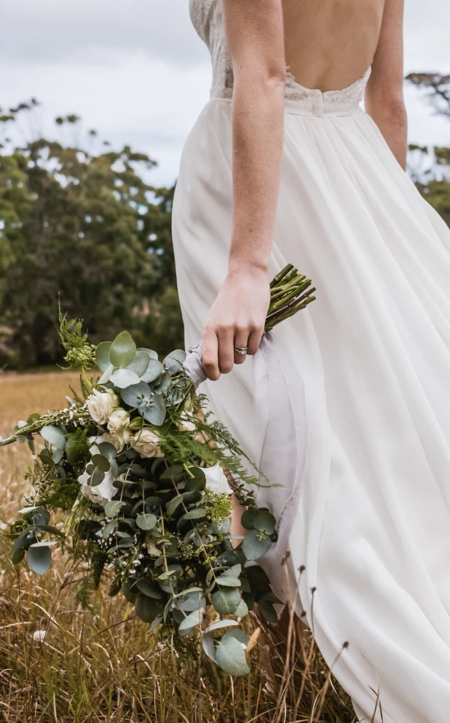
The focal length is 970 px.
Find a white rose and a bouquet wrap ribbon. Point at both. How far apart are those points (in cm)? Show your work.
White rose: pixel (99, 489), depth ≈ 135.7 cm
Bouquet wrap ribbon: pixel (272, 440), depth ≈ 145.6 cm
Difference across the image ≈ 25.4 cm
Depth difference = 145.6 - 135.7 = 9.9 cm
Total distance = √(difference across the image² + depth difference²) = √(25.4² + 9.9²) = 27.3 cm
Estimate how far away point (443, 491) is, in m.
1.489
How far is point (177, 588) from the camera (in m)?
1.380
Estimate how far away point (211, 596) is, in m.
1.369
